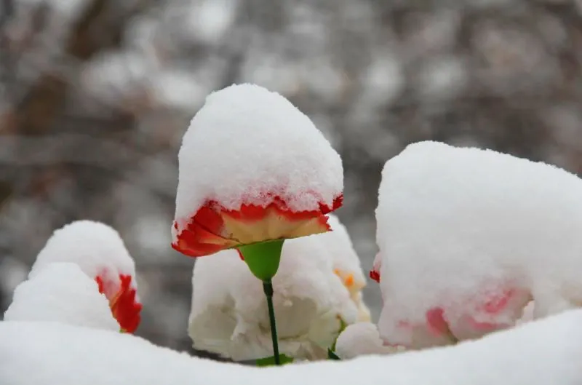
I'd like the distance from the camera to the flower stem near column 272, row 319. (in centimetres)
40.8 centimeters, roughly.
